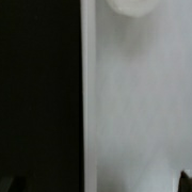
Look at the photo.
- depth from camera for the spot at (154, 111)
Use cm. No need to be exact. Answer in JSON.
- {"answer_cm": 12}
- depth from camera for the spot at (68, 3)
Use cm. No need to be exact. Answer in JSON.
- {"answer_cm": 11}
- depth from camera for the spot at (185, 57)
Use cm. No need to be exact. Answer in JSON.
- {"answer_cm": 12}
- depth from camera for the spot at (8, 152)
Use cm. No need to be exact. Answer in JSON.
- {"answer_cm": 12}
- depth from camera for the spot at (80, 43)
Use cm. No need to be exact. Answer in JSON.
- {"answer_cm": 11}
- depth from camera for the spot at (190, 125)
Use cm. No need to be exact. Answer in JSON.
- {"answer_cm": 13}
